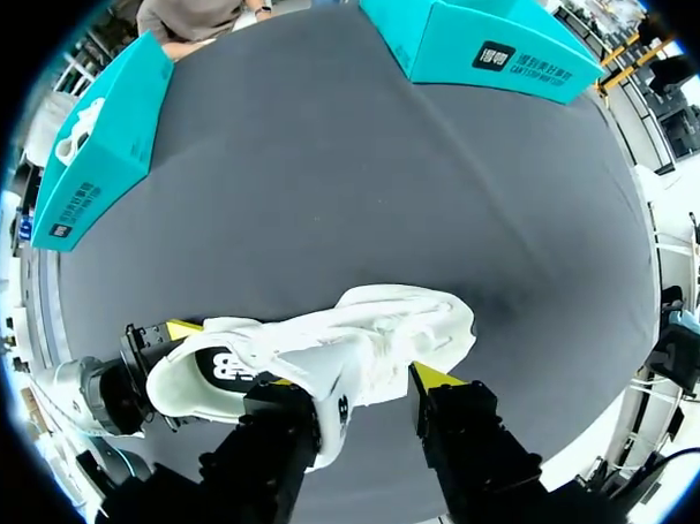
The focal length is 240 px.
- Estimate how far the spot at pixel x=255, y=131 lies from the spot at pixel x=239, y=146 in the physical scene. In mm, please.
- approx. 27 millimeters
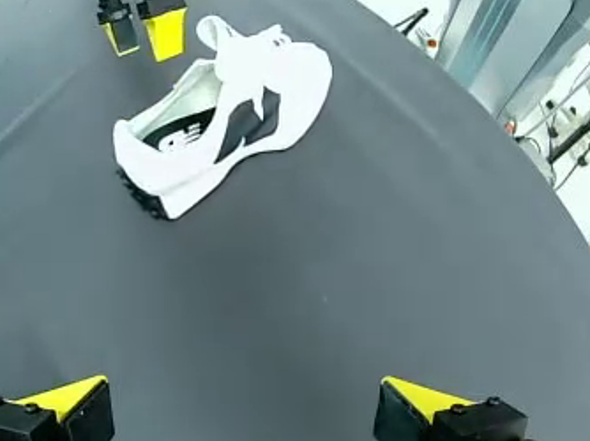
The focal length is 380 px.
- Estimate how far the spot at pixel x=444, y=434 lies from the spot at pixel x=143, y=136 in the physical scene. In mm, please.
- approx. 373 millimeters
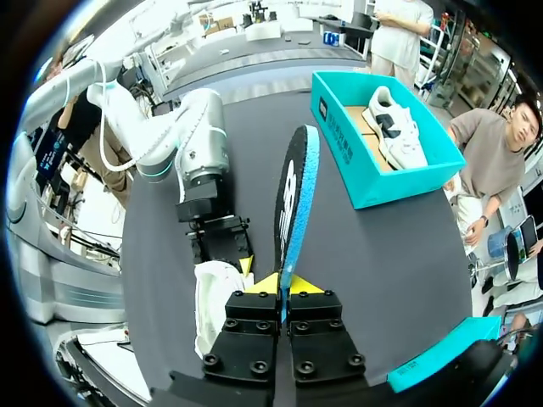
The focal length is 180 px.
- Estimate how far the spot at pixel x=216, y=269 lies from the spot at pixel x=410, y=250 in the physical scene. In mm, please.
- approx. 392 millimeters
